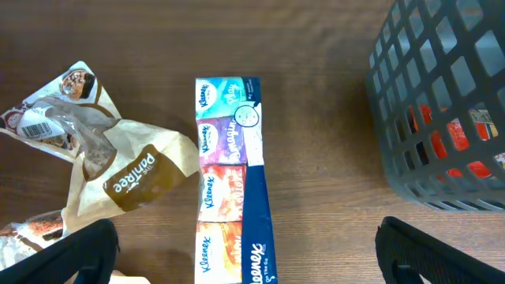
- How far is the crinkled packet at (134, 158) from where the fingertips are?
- roughly 8.5 in
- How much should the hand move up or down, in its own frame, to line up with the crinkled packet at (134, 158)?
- down 2.4 in
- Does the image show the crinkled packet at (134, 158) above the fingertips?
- yes
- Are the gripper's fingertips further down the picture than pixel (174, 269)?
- no
